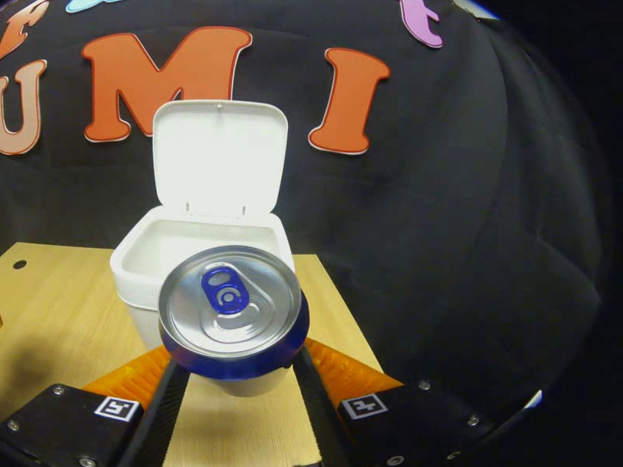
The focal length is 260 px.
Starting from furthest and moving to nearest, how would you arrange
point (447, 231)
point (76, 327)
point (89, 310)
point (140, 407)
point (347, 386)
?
point (447, 231) > point (89, 310) > point (76, 327) > point (347, 386) > point (140, 407)

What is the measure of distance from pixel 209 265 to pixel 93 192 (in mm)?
576

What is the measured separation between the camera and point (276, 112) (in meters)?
0.291

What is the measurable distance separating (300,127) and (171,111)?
0.294m

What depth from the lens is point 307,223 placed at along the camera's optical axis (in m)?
0.685

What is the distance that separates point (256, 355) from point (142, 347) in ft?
1.249

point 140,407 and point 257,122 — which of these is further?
point 257,122

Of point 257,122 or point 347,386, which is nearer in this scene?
point 347,386

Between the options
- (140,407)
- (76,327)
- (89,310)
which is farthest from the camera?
(89,310)

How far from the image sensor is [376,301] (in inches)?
31.88

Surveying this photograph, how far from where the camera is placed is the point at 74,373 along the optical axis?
0.199m

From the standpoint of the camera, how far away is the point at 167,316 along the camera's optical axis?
80 mm

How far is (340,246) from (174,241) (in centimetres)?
51.8

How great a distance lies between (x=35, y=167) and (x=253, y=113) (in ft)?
1.883

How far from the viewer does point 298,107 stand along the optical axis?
18.16 inches

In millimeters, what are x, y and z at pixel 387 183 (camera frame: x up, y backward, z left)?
(151, -658, -217)

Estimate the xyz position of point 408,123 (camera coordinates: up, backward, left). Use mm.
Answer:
(303, -543, -265)

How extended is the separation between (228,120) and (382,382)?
0.341 metres

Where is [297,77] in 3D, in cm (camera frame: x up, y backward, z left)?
(35.2, -41.5, 0.2)

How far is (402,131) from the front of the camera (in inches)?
21.85

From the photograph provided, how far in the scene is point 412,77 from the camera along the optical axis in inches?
18.20

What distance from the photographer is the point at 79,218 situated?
0.436 metres

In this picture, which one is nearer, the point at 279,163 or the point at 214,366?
the point at 214,366
